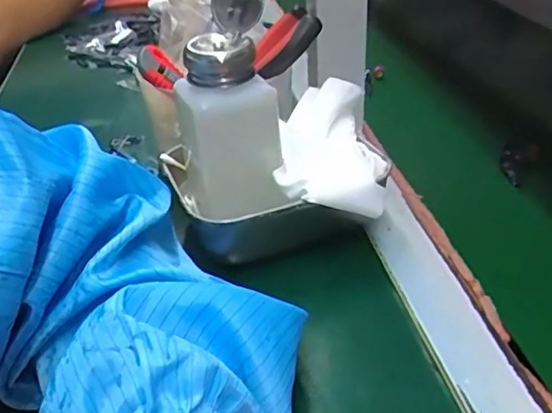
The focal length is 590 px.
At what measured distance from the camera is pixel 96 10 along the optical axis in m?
0.843

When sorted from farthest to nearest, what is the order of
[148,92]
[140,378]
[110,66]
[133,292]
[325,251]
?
[110,66], [148,92], [325,251], [133,292], [140,378]

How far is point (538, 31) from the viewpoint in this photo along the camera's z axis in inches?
49.05

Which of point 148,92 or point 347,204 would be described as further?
point 148,92

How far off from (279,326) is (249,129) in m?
0.131

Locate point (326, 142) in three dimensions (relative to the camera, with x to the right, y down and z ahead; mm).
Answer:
(34, -43, 390)

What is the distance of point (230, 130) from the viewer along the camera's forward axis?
0.339 meters

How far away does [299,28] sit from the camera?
0.417m

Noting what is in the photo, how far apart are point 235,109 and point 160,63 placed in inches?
4.14

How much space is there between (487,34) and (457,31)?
9.8 cm

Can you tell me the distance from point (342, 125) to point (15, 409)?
25.7 centimetres

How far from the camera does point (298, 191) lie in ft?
1.136

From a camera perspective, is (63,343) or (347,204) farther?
(347,204)

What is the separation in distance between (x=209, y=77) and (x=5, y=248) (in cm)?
14.8

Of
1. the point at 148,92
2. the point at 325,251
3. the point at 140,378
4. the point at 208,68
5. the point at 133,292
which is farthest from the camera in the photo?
the point at 148,92

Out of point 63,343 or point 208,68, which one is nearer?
point 63,343

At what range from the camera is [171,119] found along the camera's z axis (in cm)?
43.1

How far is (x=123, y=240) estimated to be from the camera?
26.4 centimetres

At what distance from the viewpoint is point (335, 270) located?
362 millimetres

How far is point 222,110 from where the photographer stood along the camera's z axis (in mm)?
332

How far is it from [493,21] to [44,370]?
53.03 inches

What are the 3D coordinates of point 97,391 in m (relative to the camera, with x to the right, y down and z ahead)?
(-0.063, 0.066, 0.208)

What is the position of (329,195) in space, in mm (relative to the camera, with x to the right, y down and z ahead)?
(31, -7, 342)
